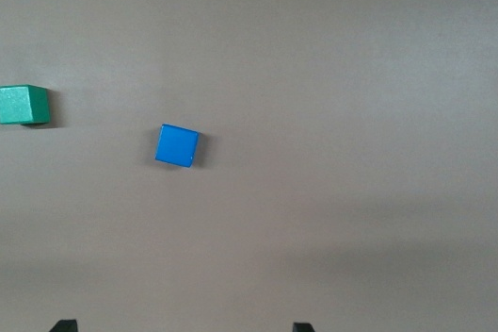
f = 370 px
<question>If the blue block located at (176, 147) were pushed toward the right edge of the photo, would it get horizontally farther from the green cube located at (21, 105)?</question>
<answer>yes</answer>
<question>Which vertical line of a 3x3 composition grid lies closer to the green cube located at (21, 105): left or right?</question>
<answer>left</answer>
